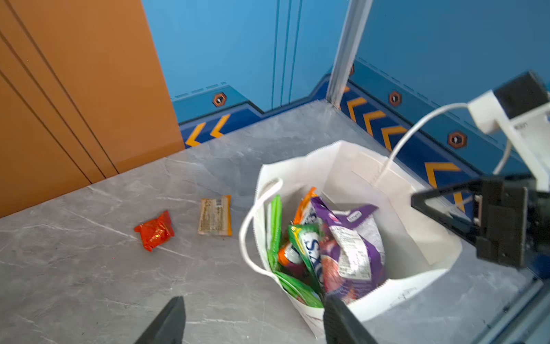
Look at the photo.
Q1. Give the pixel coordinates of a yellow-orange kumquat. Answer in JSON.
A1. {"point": null}

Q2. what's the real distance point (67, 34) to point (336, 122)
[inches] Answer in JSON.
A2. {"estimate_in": 28.9}

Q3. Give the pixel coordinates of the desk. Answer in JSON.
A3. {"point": [41, 297]}

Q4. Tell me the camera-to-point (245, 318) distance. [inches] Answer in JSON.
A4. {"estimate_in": 17.1}

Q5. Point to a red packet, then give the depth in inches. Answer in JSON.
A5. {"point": [154, 230], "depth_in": 19.4}

